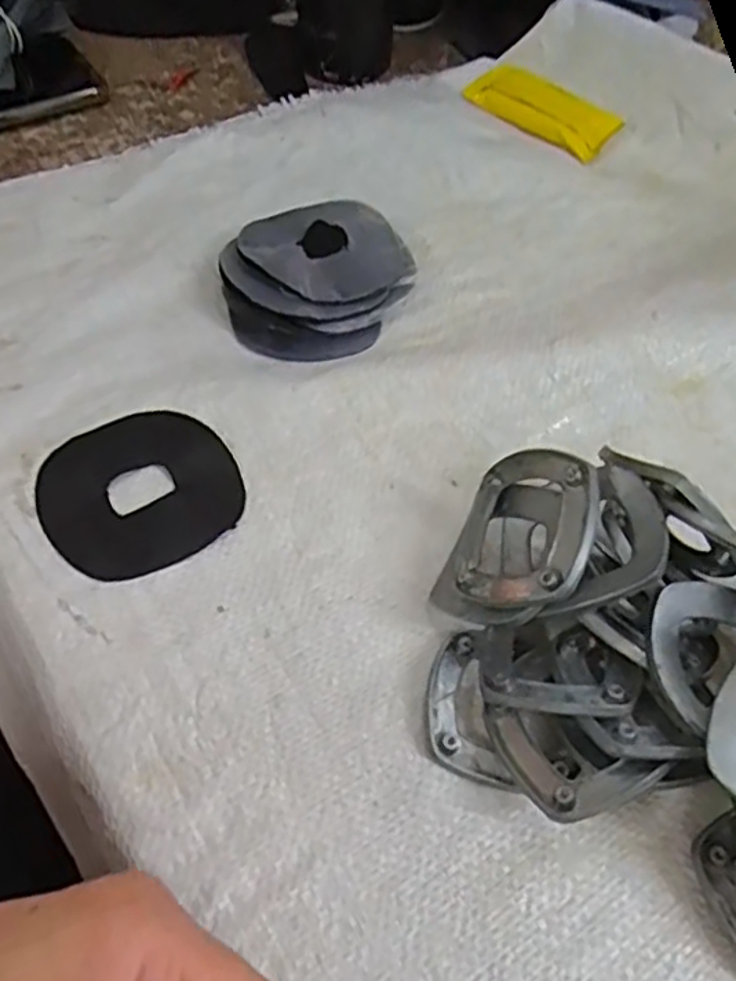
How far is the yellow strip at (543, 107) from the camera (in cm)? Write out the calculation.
Opposite edges: (479, 76), (605, 144)
Real span: about 9.5 cm
Span in the image = sqrt((605 - 479)^2 + (144 - 76)^2) = 143 px
Focal length: about 780 px
Depth = focal length * real span / span in the image = 780 * 9.5 / 143 = 51.8 cm
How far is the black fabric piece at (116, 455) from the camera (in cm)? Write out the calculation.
Opposite edges: (45, 534), (233, 456)
Real span: about 8.7 cm
Span in the image = sqrt((233 - 45)^2 + (534 - 456)^2) = 204 px
Depth = focal length * real span / span in the image = 780 * 8.7 / 204 = 33.3 cm
